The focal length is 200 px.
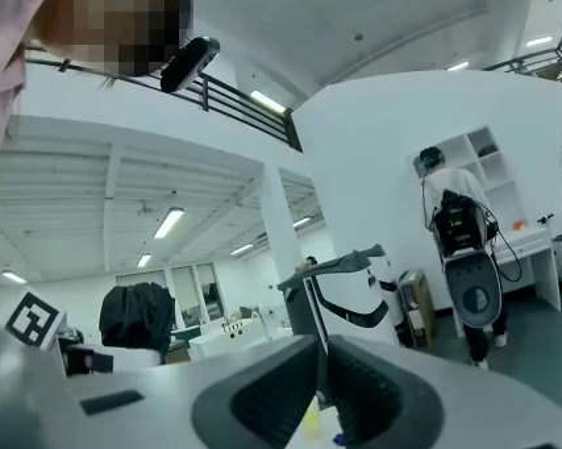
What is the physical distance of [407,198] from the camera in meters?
2.00

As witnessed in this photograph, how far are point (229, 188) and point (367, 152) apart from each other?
2.16 meters

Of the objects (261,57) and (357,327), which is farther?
(261,57)

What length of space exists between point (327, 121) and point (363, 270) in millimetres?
2474

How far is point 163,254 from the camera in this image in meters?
5.50

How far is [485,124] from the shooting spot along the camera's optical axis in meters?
1.33

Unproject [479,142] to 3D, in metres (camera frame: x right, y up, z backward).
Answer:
(1.973, 0.897, -1.349)

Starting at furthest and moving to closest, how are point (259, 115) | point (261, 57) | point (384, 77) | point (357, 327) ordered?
point (261, 57) → point (259, 115) → point (384, 77) → point (357, 327)

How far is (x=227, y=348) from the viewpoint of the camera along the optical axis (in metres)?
3.53

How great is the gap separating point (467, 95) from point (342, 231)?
2.35 meters

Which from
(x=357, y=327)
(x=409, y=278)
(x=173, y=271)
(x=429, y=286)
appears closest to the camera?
(x=357, y=327)

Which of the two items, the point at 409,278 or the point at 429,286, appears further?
the point at 429,286

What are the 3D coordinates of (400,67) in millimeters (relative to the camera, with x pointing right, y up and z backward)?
(3397, 4917, -4525)

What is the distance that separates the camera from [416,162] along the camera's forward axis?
1787 millimetres

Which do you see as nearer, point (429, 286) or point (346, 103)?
point (429, 286)

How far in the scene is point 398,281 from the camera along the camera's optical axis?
79.31 inches

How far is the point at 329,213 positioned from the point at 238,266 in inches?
192.03

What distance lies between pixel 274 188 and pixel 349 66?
16.817 ft

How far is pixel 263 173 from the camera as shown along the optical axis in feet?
7.72

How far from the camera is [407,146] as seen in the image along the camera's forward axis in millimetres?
1993

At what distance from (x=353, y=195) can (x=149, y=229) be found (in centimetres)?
376.5

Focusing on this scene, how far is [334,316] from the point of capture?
1168 mm

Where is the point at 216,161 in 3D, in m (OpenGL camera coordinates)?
(-0.688, 0.662, -2.071)
